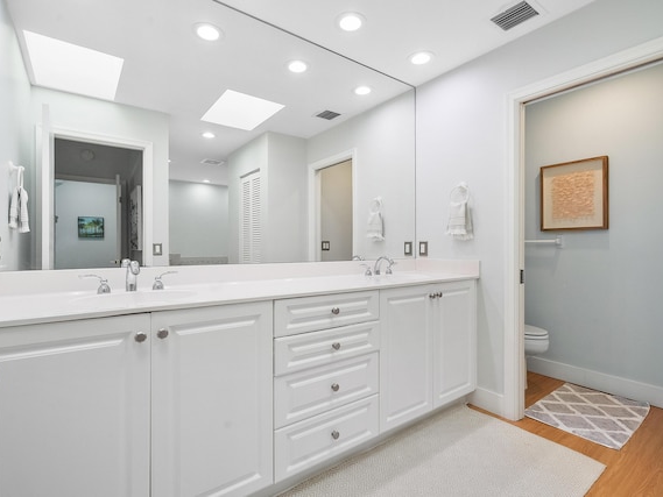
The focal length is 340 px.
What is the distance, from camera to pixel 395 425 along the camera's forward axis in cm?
177

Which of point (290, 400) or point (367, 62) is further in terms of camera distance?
point (367, 62)

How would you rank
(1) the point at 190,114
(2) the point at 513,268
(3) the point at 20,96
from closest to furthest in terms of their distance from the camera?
(3) the point at 20,96, (1) the point at 190,114, (2) the point at 513,268

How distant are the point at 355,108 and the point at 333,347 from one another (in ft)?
5.77

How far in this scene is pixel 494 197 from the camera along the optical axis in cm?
218

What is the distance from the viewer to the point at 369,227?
2554 millimetres

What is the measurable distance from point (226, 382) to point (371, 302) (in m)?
0.76

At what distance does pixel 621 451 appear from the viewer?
1.77 m

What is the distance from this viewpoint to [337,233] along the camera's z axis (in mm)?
2403

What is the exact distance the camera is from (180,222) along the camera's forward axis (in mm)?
1750

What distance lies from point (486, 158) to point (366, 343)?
1.47 metres

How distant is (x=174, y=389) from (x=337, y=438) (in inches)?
30.9

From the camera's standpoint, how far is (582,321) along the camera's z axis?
2.64 meters

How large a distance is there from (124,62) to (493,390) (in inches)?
110

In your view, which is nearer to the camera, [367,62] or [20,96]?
[20,96]

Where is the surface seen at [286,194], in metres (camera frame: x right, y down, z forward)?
(-0.29, -0.34, 2.15)

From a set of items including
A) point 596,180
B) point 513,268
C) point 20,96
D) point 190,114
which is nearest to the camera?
point 20,96

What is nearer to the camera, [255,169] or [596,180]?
[255,169]

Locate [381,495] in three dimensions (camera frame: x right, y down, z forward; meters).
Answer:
(0.22, 1.07, 1.45)

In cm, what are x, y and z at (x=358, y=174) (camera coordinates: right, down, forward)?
(20, -56, 251)

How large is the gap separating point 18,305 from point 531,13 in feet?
8.93

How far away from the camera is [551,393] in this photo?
2.47 meters

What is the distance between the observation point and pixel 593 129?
257 cm
